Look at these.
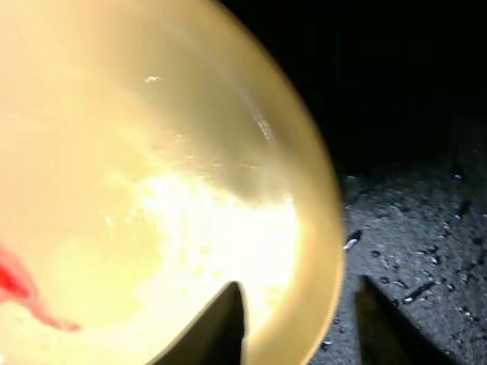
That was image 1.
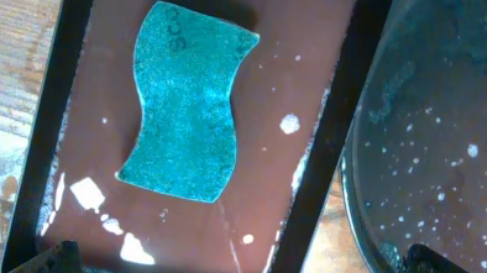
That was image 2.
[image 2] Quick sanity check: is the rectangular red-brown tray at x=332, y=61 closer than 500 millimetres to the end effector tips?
Yes

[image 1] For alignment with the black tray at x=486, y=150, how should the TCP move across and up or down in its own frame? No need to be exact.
Shift it 60 millimetres to the right and 36 millimetres up.

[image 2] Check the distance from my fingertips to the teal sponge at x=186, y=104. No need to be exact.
166 millimetres from the fingertips.

